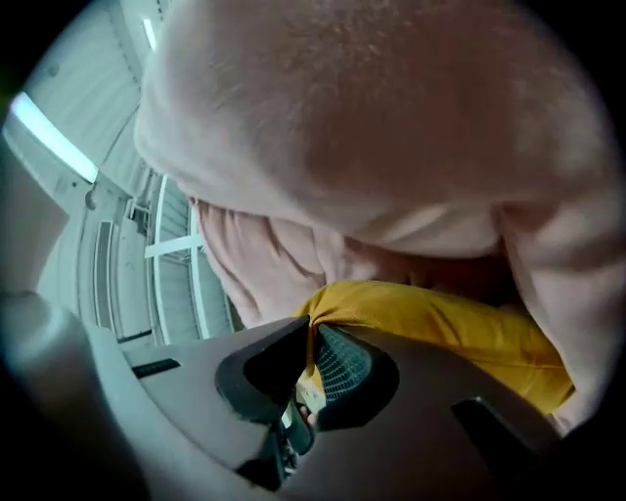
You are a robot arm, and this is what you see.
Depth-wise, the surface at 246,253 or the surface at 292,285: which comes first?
surface at 246,253

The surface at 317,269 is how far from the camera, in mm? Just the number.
216

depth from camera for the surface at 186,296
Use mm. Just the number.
1365

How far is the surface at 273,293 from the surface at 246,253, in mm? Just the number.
86

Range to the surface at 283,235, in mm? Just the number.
194

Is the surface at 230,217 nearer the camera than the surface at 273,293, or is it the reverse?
surface at 230,217

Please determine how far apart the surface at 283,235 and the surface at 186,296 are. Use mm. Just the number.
1950

